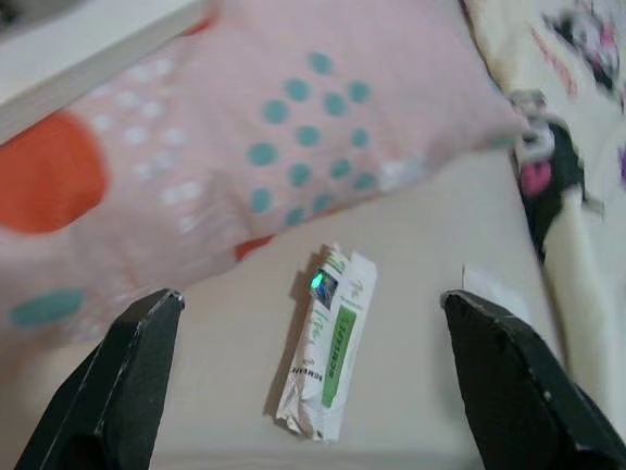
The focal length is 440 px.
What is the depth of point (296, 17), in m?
0.28
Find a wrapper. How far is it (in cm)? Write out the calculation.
Location: (326, 343)
Edge pixels: (303, 436), (353, 252)
Span in the image = sqrt((353 - 303)**2 + (436 - 252)**2) = 191 px
Physical span ~ 15.7 cm
Depth = focal length * physical span / span in the image = 440 * 15.7 / 191 = 36.2 cm
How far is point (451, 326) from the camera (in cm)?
10.9
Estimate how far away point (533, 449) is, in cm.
7.2
